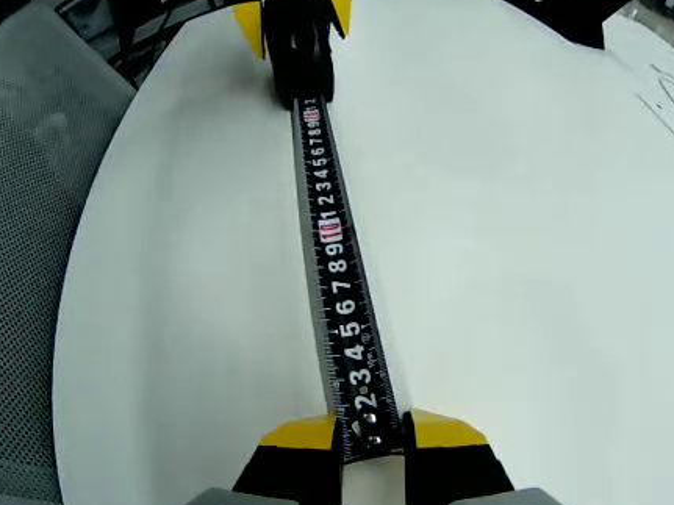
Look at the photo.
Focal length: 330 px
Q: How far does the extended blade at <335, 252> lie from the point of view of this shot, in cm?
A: Estimated at 15.3 cm.
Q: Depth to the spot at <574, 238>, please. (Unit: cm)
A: It's roughly 15.6 cm from the lens.
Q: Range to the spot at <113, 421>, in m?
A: Around 0.130 m.
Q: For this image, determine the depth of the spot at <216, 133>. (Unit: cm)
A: Looks like 23.4 cm.
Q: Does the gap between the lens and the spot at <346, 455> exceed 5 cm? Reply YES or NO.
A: YES
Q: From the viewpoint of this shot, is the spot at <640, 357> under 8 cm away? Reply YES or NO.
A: NO
